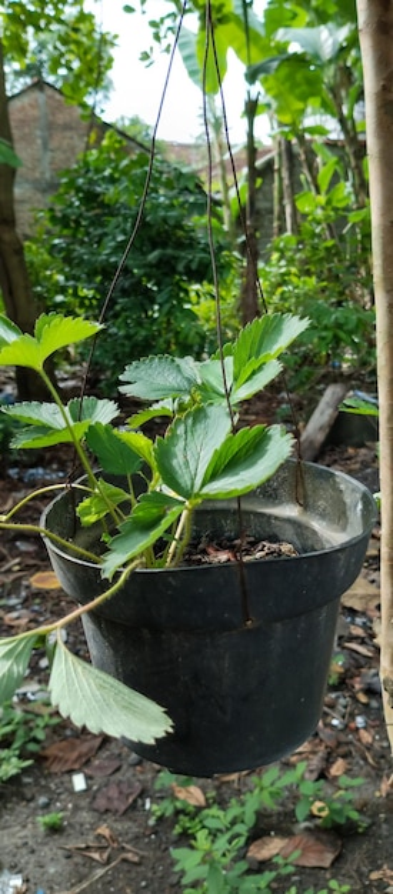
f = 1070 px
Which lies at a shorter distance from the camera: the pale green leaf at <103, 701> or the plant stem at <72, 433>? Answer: The pale green leaf.
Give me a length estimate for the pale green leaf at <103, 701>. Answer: Around 2.9 inches.
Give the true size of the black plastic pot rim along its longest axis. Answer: Around 8.3 inches.
